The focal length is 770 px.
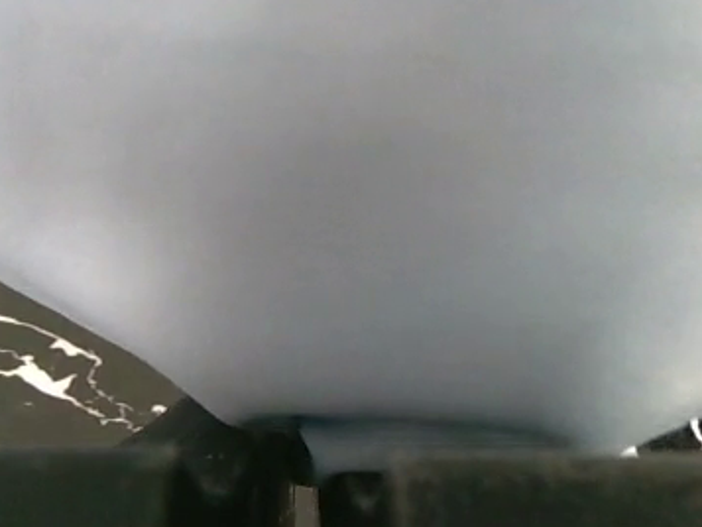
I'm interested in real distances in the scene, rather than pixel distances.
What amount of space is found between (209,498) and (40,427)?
0.648 ft

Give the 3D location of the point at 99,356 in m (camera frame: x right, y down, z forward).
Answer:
(-0.069, 0.026, 0.210)

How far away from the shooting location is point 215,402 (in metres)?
0.095

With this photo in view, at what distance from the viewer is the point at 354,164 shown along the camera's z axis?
124mm

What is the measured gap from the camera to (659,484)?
3.4 centimetres

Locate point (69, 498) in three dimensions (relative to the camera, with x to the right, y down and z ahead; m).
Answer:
(-0.012, 0.010, 0.032)

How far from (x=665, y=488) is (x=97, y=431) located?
0.207 metres

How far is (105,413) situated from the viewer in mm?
216

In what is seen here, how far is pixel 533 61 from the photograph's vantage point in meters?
0.122

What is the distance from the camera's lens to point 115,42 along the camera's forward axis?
0.138 metres

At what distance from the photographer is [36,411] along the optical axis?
0.215 meters

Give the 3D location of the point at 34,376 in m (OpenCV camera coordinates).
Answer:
(-0.088, 0.031, 0.211)

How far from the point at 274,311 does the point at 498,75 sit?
2.06 inches

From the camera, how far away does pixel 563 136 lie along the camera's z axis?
12.1 centimetres

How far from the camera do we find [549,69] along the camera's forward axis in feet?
0.400

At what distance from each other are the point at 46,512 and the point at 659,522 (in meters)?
0.025
